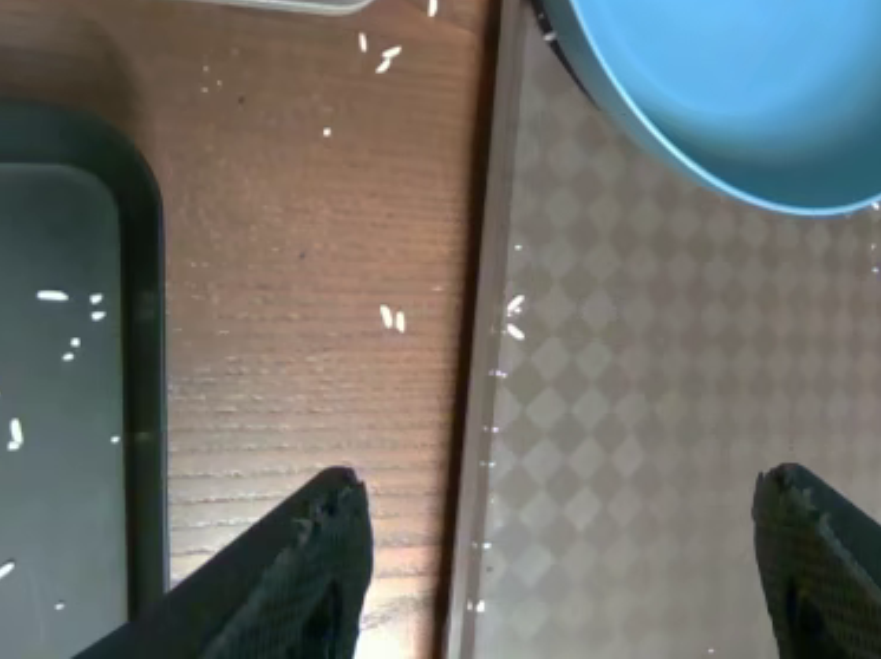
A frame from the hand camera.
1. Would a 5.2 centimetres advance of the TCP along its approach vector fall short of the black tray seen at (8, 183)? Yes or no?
Yes.
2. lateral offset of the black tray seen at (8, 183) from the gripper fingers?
Around 14.1 centimetres left.
